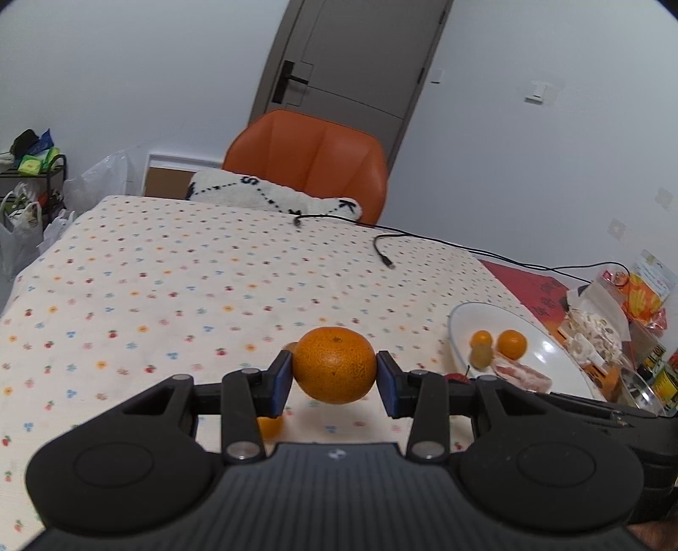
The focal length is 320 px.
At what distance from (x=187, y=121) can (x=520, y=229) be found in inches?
62.85

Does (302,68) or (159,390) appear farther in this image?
(302,68)

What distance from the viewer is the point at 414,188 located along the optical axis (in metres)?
1.623

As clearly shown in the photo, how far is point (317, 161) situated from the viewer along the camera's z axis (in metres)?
0.901

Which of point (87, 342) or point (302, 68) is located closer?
point (87, 342)

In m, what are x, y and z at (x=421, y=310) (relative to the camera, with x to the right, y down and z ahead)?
(0.103, 0.033, 0.375)

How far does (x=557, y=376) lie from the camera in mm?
307

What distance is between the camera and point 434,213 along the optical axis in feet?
4.812

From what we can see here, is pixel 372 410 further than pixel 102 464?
Yes

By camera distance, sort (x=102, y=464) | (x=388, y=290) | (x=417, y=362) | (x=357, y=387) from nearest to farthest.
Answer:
(x=102, y=464)
(x=357, y=387)
(x=417, y=362)
(x=388, y=290)

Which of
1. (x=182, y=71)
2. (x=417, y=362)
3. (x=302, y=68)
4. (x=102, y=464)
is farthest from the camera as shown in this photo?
(x=302, y=68)

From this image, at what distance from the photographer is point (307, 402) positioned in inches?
8.38

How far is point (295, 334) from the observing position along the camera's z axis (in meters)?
0.272

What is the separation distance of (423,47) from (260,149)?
1.369 m

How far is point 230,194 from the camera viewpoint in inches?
29.67

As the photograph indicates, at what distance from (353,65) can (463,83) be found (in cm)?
59.2

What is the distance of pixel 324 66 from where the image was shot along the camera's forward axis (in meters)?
1.368

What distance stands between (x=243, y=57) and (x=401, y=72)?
88.3 centimetres

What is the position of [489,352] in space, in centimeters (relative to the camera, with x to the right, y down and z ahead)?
(15.4, 7.0, 28.9)

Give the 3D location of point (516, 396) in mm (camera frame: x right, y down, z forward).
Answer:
(56, 35, 82)

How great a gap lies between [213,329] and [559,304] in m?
0.749

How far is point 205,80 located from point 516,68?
4.777 ft

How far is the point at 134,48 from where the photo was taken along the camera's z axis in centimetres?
97.7
